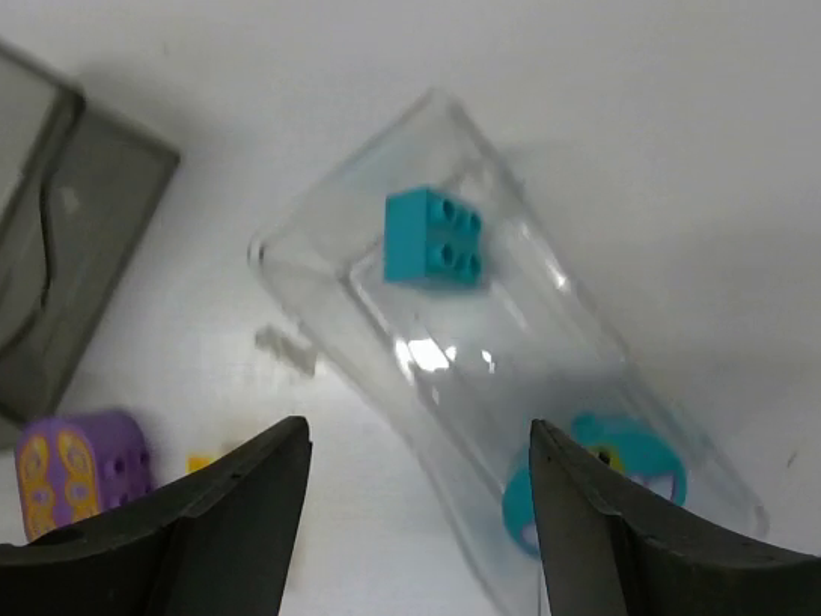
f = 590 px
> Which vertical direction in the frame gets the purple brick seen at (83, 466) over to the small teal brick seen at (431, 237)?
up
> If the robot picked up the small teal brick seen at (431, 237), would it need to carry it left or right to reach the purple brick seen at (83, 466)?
left
